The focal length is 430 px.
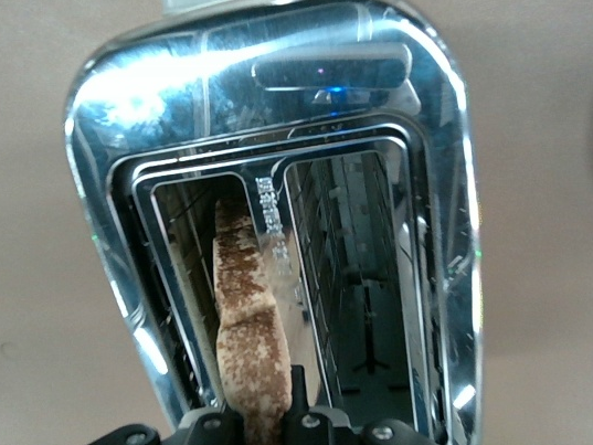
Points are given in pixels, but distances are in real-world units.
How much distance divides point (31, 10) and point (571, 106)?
0.400 metres

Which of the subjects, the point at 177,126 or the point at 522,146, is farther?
the point at 522,146

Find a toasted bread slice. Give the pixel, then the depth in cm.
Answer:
(251, 322), 13.4 cm

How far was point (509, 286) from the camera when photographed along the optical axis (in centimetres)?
36.1

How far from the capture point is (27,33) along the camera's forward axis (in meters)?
0.323

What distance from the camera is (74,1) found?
31.2 centimetres

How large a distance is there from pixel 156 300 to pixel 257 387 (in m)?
0.079

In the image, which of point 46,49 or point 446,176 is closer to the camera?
point 446,176

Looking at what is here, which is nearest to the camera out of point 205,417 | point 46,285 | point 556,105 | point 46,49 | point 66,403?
point 205,417

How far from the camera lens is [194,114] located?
0.148 metres

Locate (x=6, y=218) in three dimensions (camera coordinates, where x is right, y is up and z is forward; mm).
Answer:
(-263, 4, 385)

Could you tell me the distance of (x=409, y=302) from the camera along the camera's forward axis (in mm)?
171

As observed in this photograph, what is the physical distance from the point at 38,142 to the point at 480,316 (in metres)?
0.358

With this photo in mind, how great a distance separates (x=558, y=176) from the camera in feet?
1.056

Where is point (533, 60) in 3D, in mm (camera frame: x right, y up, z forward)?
(165, 113, 295)

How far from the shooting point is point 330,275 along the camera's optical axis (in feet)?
0.888

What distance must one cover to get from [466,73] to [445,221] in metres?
0.192

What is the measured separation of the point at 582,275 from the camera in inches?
13.78
